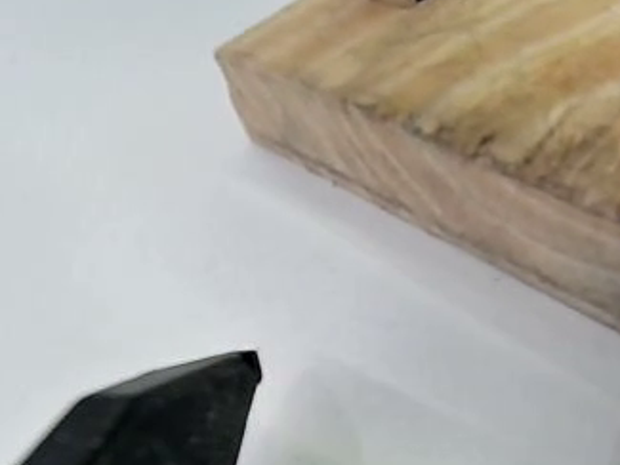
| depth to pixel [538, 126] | 0.10 m |
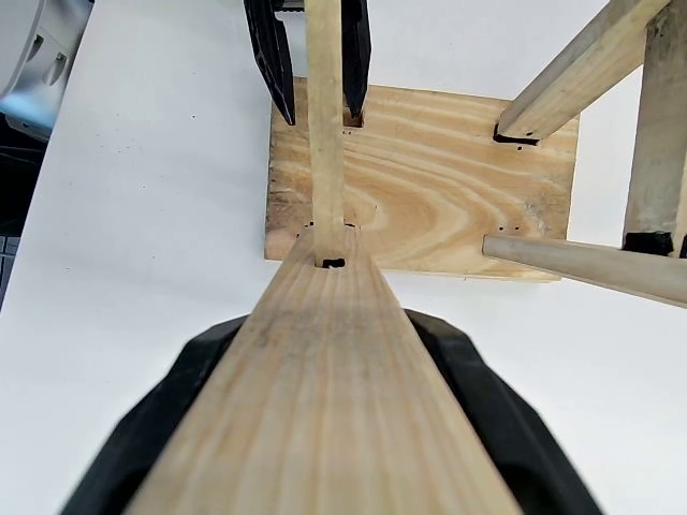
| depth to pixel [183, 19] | 0.25 m |
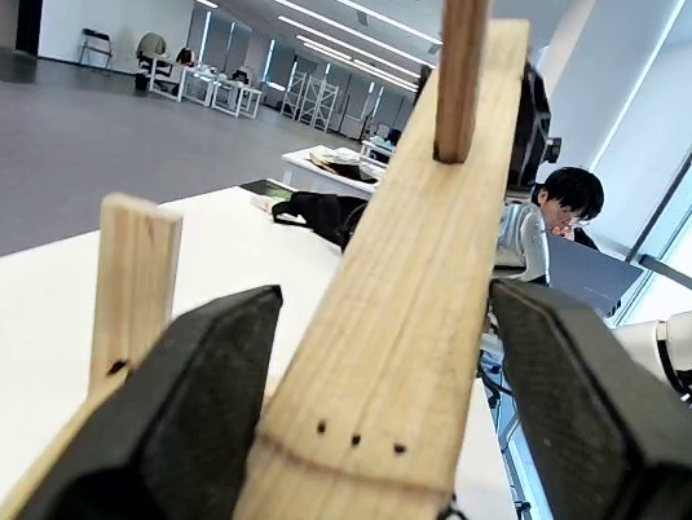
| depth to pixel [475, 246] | 0.10 m |
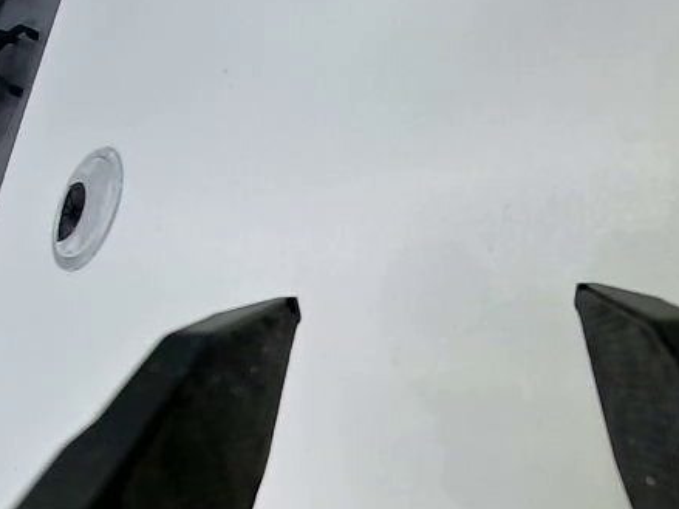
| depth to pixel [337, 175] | 0.19 m |
